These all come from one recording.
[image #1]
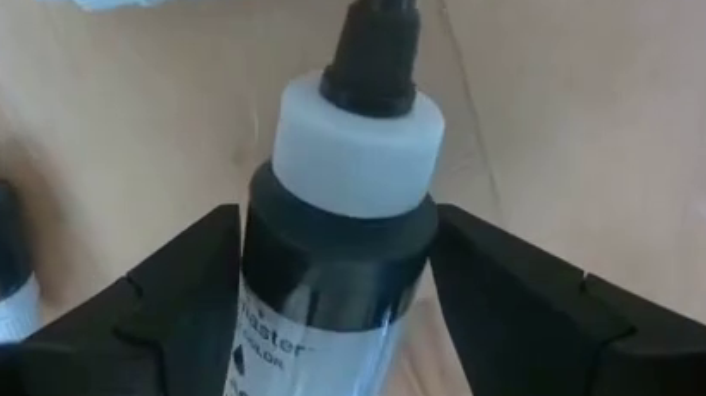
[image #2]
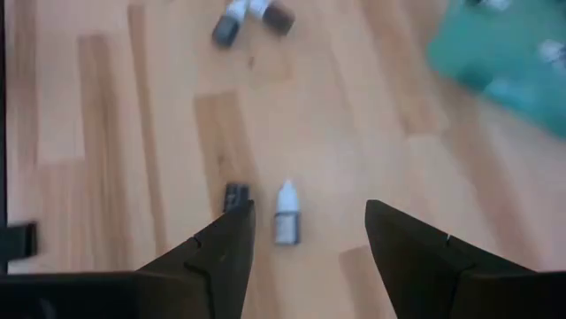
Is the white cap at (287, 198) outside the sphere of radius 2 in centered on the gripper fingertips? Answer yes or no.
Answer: Yes.
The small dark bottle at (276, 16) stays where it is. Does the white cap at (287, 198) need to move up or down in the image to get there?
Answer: up
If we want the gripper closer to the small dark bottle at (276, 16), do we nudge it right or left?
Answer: left
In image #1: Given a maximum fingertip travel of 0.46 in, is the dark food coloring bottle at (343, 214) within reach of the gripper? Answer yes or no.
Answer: No.
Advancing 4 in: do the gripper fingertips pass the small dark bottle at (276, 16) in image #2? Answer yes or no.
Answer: No.
